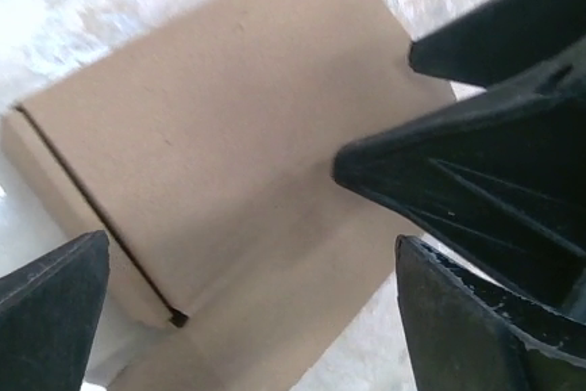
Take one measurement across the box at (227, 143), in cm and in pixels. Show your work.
Actual span: about 14.0 cm
Opposite edges: (165, 26), (332, 341)
Span in the image = sqrt((332 - 165)^2 + (341 - 26)^2) = 357 px
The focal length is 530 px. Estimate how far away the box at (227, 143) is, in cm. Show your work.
Distance = focal length * actual span / span in the image = 530 * 14.0 / 357 = 20.8 cm
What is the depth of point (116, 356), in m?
0.22
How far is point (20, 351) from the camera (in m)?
0.10
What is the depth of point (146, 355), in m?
0.18
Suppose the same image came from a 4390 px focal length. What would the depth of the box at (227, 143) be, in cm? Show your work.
Distance = focal length * actual span / span in the image = 4390 * 14.0 / 357 = 172.2 cm
